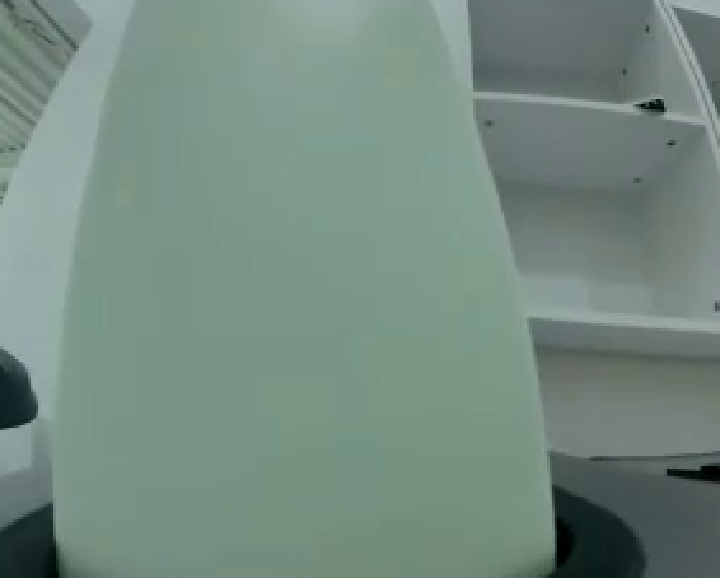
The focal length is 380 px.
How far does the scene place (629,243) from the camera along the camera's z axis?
2.246 feet

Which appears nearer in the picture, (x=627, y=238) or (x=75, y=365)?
(x=75, y=365)

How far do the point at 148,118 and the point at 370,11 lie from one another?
66 mm

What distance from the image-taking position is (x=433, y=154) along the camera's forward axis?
81 millimetres

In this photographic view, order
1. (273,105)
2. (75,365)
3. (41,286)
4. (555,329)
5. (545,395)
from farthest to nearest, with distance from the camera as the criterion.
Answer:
(41,286)
(545,395)
(555,329)
(273,105)
(75,365)

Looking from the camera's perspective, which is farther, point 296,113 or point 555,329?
point 555,329

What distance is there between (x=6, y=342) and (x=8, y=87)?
2.03 metres

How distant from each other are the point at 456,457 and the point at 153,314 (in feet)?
0.20

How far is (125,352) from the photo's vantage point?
0.06 metres

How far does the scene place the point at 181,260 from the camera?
2.63 inches

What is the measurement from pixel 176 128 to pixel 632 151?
29.06 inches

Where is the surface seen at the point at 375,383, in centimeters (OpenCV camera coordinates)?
(0.3, 1.6, 6.7)

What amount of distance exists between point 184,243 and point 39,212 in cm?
123.8

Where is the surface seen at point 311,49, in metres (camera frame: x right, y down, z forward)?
(-0.011, -0.060, 0.085)

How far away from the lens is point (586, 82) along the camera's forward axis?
2.529 feet

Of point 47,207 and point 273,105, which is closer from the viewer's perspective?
point 273,105

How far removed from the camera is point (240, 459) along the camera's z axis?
0.196 feet

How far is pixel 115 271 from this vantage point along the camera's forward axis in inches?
2.53

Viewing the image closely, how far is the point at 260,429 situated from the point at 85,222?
0.177ft

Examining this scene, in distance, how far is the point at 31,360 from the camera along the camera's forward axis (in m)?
0.77

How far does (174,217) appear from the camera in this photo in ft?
0.23

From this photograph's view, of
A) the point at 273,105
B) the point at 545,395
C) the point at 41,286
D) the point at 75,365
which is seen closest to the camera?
the point at 75,365

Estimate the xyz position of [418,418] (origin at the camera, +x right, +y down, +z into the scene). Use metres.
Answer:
(0.010, 0.023, 0.066)
